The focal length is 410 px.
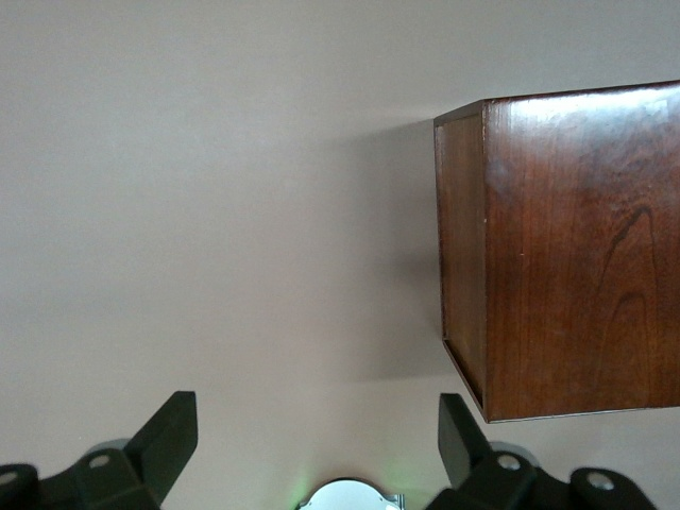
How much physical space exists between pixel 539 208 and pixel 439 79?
272mm

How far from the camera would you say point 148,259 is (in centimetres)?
64.0

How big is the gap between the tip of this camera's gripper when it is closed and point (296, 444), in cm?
62.2

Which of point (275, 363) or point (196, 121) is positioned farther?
point (275, 363)

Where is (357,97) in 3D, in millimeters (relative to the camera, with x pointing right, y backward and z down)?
(20, -583, -230)

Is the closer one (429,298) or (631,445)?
(429,298)

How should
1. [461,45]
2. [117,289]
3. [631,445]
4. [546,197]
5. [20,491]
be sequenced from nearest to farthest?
1. [20,491]
2. [546,197]
3. [461,45]
4. [117,289]
5. [631,445]

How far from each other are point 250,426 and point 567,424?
21.81 inches

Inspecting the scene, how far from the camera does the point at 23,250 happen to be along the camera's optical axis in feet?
2.082

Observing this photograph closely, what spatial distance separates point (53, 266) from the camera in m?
0.641

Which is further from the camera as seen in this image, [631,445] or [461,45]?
[631,445]

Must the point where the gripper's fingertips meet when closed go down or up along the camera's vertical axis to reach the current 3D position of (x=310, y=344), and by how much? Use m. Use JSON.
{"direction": "down", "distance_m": 0.077}

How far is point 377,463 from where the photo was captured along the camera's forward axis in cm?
73.4

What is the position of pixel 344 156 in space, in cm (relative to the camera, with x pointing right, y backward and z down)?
(0.2, -60.3, -15.0)

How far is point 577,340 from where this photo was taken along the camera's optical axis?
44.2cm

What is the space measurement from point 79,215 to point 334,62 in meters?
0.444

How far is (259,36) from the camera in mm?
564

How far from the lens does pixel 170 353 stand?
67.9 centimetres

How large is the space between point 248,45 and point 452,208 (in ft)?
1.178

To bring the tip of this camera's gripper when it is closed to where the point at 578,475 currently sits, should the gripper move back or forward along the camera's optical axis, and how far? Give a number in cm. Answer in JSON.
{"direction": "back", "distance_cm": 6.7}

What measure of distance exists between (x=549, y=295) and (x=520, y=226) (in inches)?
3.27

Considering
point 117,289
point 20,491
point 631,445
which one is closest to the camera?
point 20,491

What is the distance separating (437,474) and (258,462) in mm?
322

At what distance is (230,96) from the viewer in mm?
583

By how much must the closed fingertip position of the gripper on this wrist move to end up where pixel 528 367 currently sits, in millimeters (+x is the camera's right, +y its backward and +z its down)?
(214, -285, 56)

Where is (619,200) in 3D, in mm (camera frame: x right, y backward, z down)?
(275, -405, -59)

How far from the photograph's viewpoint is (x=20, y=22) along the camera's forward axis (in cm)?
55.8
